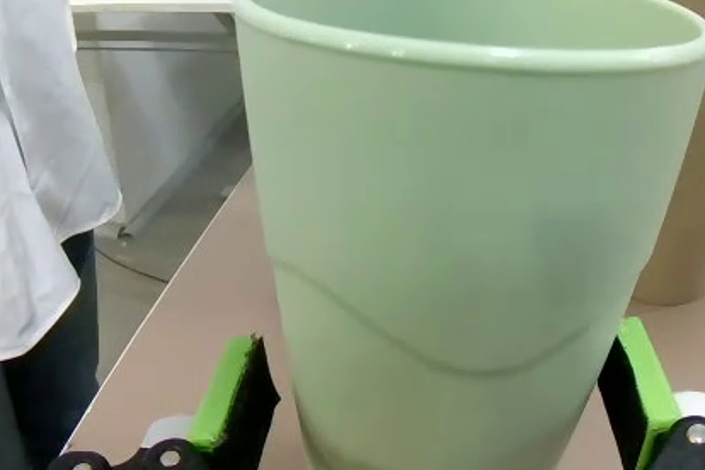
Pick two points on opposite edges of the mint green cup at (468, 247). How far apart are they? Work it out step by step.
Real size ≈ 5.9 cm
Opposite edges: (274, 267), (659, 229)
Size in the image = √((659 - 274)² + (267 - 229)²) = 387 px
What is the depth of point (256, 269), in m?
0.298
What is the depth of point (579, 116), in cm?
6.4
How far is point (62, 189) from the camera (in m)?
0.474
